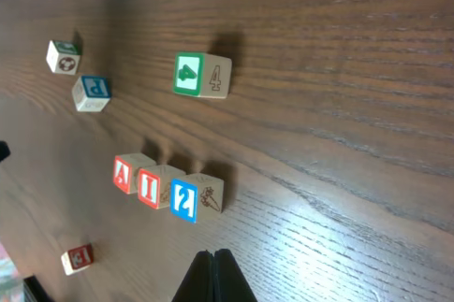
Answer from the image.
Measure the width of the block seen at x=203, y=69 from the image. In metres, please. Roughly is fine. 0.04 metres
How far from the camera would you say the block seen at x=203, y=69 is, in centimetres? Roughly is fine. 21 centimetres
